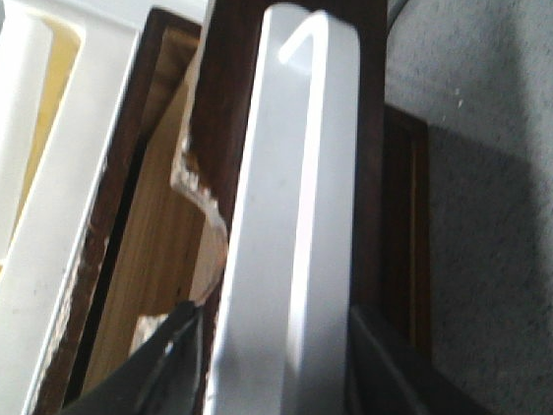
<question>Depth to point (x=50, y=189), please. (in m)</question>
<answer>About 0.230 m.</answer>
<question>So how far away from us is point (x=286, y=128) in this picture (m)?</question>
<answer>About 0.162 m.</answer>
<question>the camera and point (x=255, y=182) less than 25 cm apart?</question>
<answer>Yes.</answer>
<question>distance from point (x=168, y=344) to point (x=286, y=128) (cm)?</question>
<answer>About 9.1 cm.</answer>
